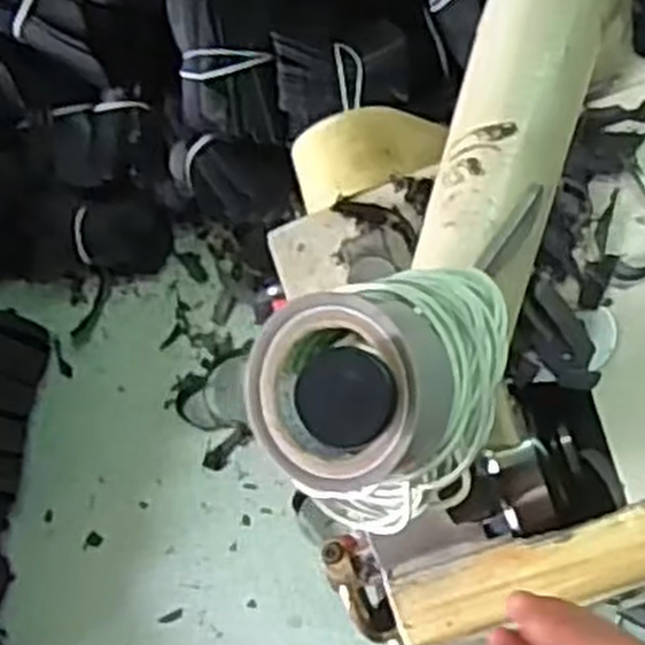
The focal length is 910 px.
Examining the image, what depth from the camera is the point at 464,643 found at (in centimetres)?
41.9

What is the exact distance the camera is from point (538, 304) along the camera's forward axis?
401 millimetres

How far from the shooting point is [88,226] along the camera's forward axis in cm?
60.5

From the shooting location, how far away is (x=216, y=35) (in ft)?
1.697

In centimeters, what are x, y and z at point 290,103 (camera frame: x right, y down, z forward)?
(-1.2, -11.2, 52.2)

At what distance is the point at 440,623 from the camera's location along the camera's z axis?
16.16 inches

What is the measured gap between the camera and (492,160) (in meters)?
0.306

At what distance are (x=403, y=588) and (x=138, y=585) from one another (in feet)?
0.807

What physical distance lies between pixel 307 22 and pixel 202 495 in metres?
0.284

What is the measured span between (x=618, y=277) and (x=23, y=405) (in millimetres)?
392

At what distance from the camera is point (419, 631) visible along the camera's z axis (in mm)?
413

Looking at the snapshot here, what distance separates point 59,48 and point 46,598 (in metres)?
0.332

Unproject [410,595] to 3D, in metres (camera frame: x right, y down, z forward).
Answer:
(0.041, 0.128, 0.414)

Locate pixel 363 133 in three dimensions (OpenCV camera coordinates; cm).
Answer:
(2.2, -8.4, 44.4)

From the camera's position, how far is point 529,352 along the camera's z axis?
1.335ft

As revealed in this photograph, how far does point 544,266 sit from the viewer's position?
0.407 metres
